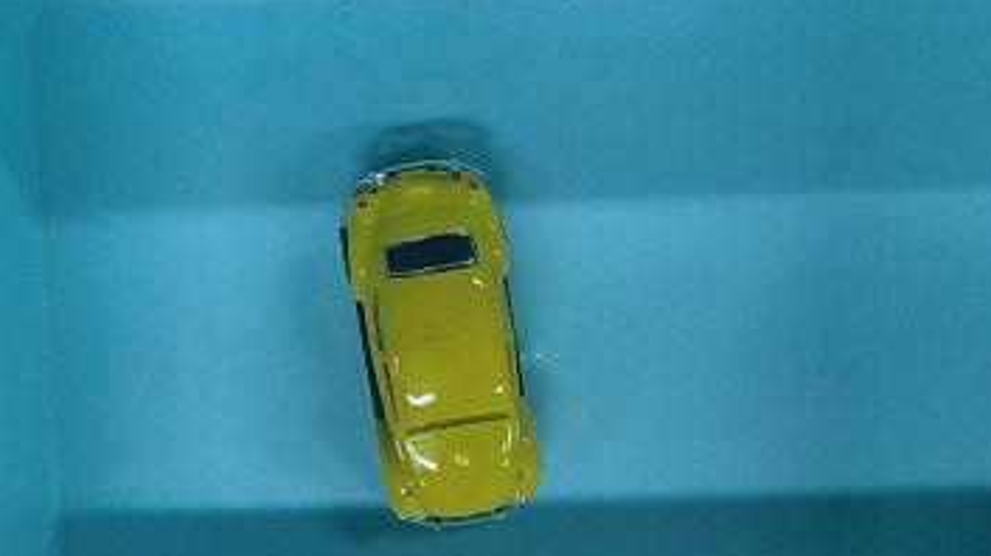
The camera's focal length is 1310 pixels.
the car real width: 44 mm
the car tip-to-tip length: 111 mm
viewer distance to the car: 369 mm
